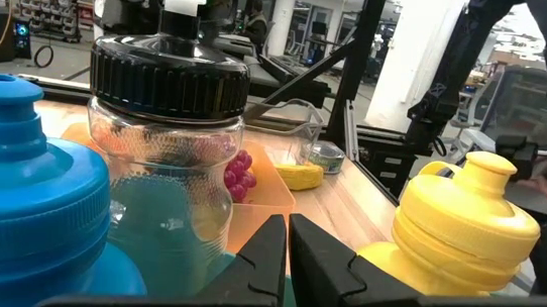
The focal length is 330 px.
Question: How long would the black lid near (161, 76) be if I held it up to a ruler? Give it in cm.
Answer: ~6.2 centimetres.

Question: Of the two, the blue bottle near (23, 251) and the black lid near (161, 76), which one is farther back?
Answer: The black lid.

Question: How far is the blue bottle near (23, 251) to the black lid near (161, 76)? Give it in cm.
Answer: ~7.0 centimetres.

